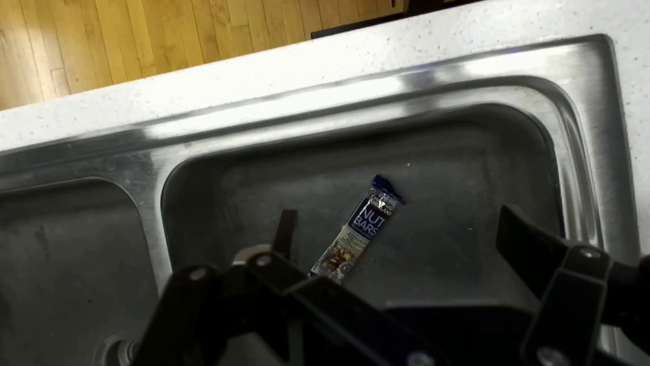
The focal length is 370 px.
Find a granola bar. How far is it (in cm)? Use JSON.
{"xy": [358, 223], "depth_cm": 44.3}
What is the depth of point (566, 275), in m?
0.094
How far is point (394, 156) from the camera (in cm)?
43.9
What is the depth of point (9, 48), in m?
1.363
